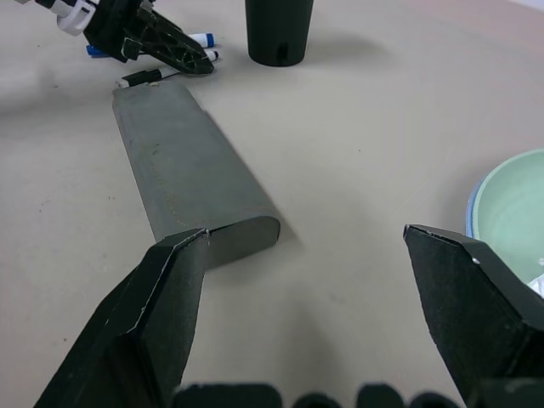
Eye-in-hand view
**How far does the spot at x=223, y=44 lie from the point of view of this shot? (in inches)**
14.4 in

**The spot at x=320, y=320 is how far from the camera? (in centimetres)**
15.4 cm

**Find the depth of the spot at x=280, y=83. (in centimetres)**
30.5 cm

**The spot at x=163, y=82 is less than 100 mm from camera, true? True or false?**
false

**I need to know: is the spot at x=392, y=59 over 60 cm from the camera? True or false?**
false

